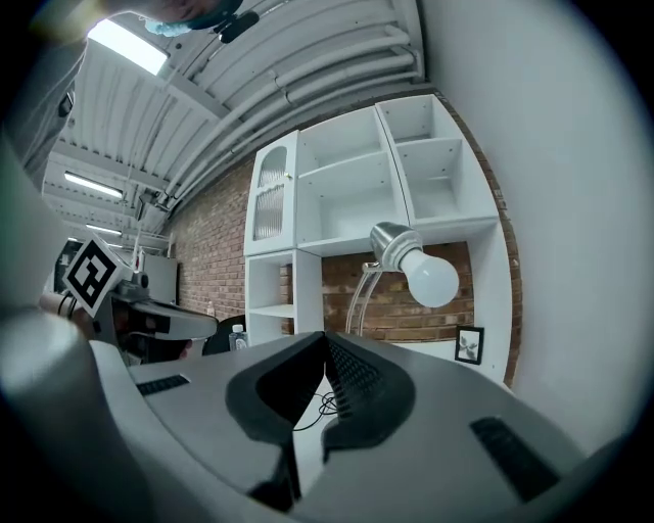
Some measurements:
Input: Looking at this photo, what's the depth of pixel <320, 192> in inches? No need to be exact. Write numbers in words.
Output: twenty-nine inches
Input: Give me the range from the camera to the bulb near <429, 278>. (in inches) No need to be exact. Write numbers in words.
Output: five inches
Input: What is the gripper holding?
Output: The gripper isn't holding anything.
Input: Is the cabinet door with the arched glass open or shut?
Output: Shut
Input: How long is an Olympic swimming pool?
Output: An Olympic swimming pool is 50 metres long.
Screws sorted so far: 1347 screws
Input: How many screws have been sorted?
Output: 1347 screws have been sorted so far.
Input: Give me the direct distance from the bulb near <429, 278> to pixel <306, 277>. (in inches) No need to be exact. Write numbers in words.
Output: twenty-one inches
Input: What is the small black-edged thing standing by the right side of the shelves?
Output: A picture frame
Input: Say the depth of pixel <377, 288>. (in inches) No need to be exact. Write numbers in words.
Output: twenty-nine inches
